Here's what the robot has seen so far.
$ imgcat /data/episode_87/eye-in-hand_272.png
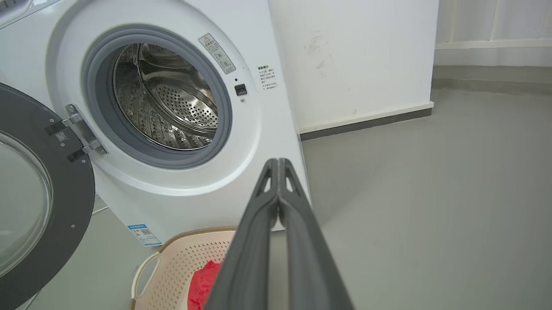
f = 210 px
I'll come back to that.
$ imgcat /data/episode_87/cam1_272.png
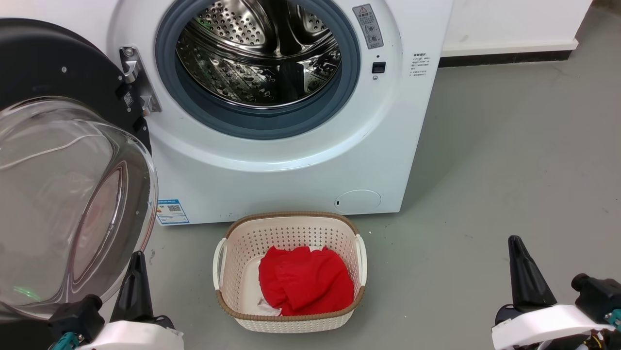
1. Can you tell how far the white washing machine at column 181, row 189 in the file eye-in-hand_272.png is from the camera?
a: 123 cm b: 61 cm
b
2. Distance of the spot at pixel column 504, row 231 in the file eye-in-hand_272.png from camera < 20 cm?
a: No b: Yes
a
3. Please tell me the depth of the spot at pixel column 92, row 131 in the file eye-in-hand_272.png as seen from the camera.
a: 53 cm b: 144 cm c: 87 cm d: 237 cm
a
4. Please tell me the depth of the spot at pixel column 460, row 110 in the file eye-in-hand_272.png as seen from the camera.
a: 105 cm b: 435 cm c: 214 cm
a
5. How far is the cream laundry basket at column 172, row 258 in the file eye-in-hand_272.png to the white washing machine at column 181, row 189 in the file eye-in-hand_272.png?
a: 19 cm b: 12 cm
a
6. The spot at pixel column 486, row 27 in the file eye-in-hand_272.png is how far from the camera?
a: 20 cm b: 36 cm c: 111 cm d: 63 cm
c
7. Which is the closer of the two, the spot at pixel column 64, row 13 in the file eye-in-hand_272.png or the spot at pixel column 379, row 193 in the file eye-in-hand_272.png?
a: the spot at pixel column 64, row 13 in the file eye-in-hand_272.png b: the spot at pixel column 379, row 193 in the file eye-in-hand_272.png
a
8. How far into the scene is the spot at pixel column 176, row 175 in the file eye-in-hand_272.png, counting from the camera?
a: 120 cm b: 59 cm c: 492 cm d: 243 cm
b
